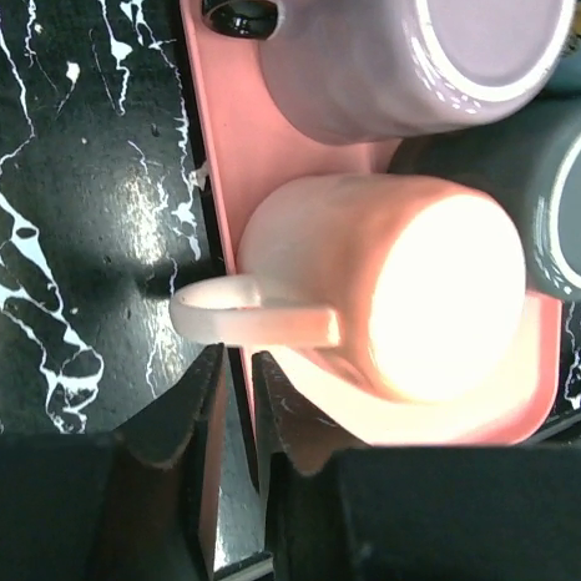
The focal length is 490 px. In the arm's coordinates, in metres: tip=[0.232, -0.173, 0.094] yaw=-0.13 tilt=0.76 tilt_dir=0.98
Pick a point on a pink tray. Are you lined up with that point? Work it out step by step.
Pink tray: pixel (258, 152)
Going straight down, the gripper lands at: (217, 337)
Offset right in the image ≈ 0.041 m
Offset up in the image ≈ 0.068 m
Image right, in the arm's axes = (cos(yaw), sin(yaw)) = (cos(-0.13), sin(-0.13)) = (0.992, -0.130)
Image up, in the arm's axes = (-sin(yaw), cos(yaw)) = (0.130, 0.992)
Move = offset right × image right + offset up × image up = 0.041 × (0.992, -0.130) + 0.068 × (0.130, 0.992) = (0.050, 0.062) m
New position = tip + move = (0.232, -0.173) + (0.050, 0.062) = (0.282, -0.111) m
Distance to move = √(0.050² + 0.062²) = 0.080 m
Lined up (within 0.02 m)? 0.080 ≥ 0.02, so no
